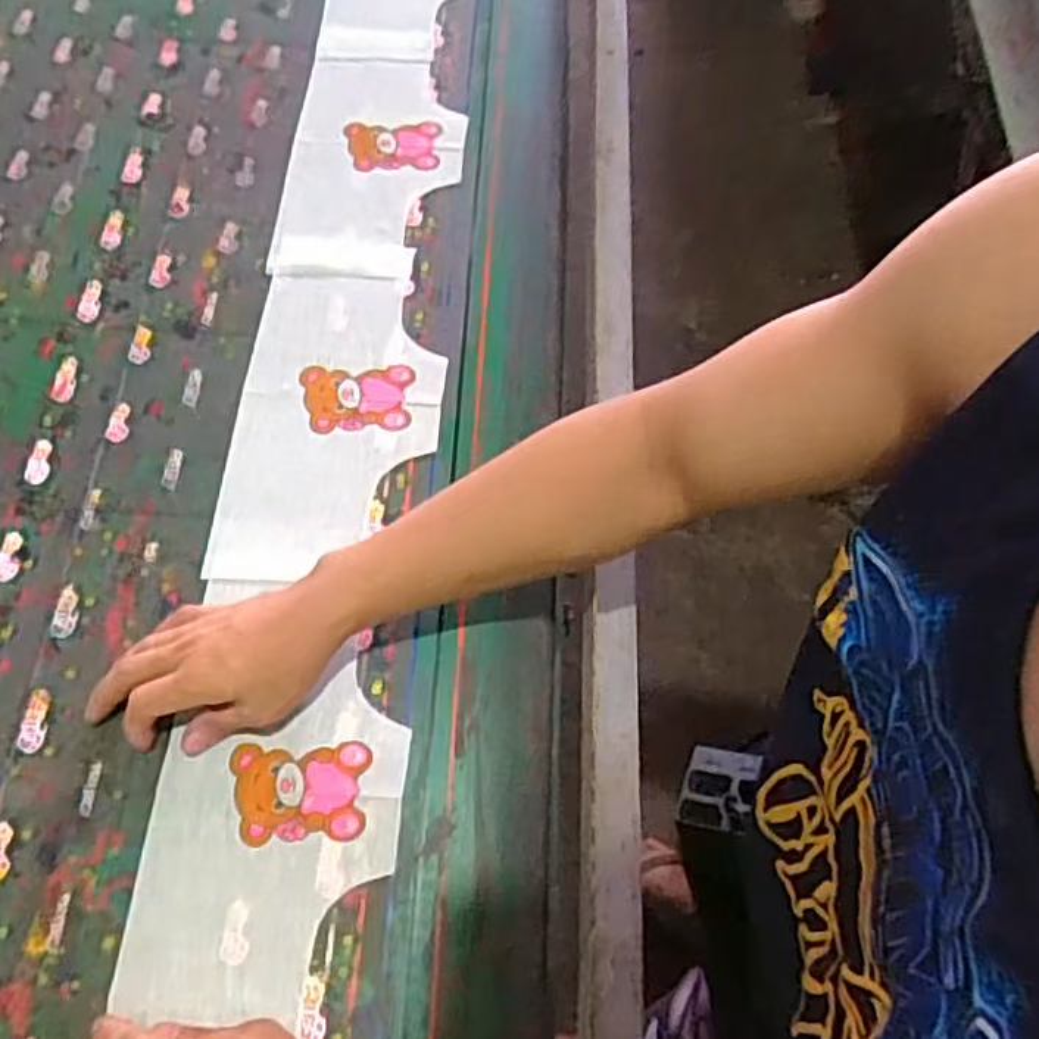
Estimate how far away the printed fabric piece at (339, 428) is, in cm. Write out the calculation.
Edge pixels: (355, 276), (287, 582)
True span ~ 23.9 cm
Apparent span = sqrt((355 - 287)**2 + (582 - 276)**2) = 313 px
Focal length ~ 900 px
Distance from the camera = focal length * true span / apparent span = 900 * 23.9 / 313 = 68.7 cm
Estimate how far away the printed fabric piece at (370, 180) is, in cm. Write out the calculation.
Edge pixels: (366, 61), (366, 277)
True span ~ 19.3 cm
Apparent span = 277 - 61 = 216 px
Distance from the camera = focal length * true span / apparent span = 900 * 19.3 / 216 = 80.4 cm
